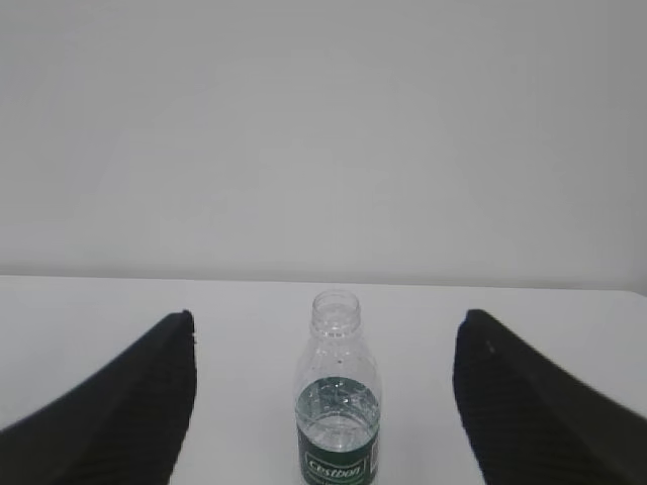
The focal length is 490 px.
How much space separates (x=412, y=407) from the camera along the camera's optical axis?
43.1 cm

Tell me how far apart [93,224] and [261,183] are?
211 mm

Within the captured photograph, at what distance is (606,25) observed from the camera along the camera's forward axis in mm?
441

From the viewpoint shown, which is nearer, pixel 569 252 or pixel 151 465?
pixel 151 465

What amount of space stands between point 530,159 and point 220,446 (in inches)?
15.65

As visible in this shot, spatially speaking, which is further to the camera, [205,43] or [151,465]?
[205,43]

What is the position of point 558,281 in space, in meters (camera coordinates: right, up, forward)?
(0.275, -0.067, 0.591)

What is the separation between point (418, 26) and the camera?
45.0cm

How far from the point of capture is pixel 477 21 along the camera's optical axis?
44.4 centimetres

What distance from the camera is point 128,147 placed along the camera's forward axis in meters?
0.527

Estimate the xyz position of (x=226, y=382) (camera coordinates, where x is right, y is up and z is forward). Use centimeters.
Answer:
(-9.1, -14.6, 46.1)

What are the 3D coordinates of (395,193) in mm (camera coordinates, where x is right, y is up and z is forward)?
(76, 34, 539)

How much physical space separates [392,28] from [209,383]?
1.199ft

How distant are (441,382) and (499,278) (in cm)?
19.1

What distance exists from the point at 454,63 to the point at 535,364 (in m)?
0.423

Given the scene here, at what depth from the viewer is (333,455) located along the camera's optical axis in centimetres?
31.5

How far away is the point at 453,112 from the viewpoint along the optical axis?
487mm

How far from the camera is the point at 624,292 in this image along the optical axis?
552 mm

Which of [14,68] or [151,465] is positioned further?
[14,68]

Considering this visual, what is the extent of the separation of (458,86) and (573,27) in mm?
107

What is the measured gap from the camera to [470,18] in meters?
0.444
